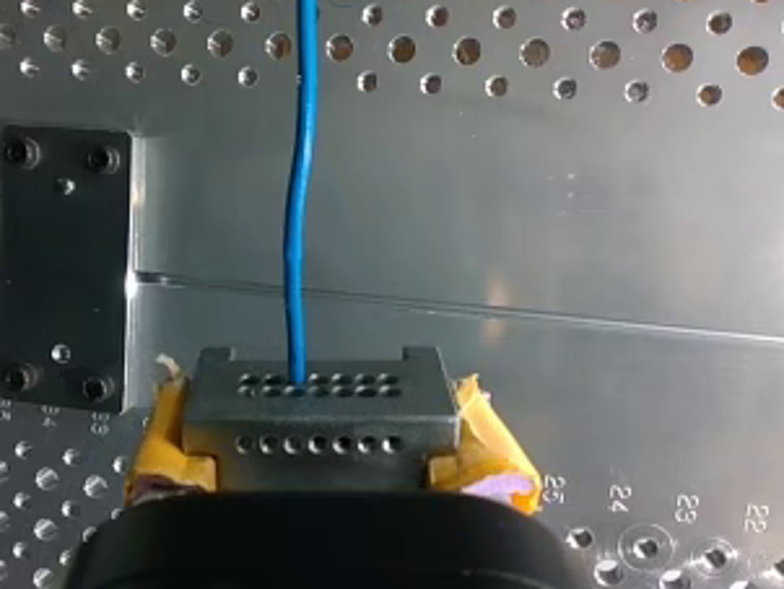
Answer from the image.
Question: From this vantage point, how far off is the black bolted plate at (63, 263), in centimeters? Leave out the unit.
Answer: 27.7

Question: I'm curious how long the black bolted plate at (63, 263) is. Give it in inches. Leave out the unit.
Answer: 3.9

